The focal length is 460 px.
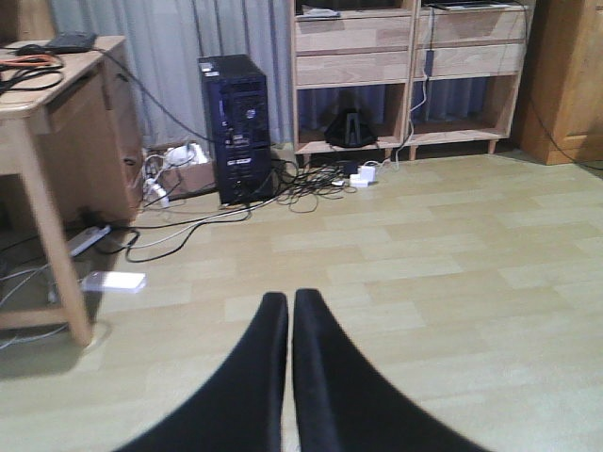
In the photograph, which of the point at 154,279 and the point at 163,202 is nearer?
the point at 154,279

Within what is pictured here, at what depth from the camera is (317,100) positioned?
2570 millimetres

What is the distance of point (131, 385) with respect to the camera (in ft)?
4.172

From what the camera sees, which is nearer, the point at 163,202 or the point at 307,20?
the point at 307,20

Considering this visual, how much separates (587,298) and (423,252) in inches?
20.38

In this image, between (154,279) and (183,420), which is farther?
(154,279)

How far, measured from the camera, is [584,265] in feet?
5.358

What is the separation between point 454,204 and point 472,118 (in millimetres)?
871

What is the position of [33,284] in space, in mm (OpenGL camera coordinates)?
(-905, -274, -1676)

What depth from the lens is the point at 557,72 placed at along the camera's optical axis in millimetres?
2199

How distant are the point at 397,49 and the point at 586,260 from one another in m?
1.157

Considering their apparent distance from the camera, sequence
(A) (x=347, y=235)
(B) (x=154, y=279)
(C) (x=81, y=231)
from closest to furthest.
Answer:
(B) (x=154, y=279) → (A) (x=347, y=235) → (C) (x=81, y=231)

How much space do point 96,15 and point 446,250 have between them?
202.4 cm

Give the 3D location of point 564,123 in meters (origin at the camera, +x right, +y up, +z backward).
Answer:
(1.319, 0.402, -2.264)

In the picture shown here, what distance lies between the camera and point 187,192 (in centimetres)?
226.6

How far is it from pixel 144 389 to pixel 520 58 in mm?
2131

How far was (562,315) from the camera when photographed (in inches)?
55.66

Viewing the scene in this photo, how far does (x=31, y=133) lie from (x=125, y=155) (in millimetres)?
888

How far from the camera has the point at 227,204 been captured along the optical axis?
6.939 feet

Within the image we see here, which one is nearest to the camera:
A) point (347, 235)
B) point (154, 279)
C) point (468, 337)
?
point (468, 337)

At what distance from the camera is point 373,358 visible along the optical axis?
129.0cm

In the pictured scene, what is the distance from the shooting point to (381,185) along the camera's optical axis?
225.1 cm

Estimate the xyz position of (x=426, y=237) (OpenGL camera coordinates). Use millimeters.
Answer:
(528, -117, -1812)
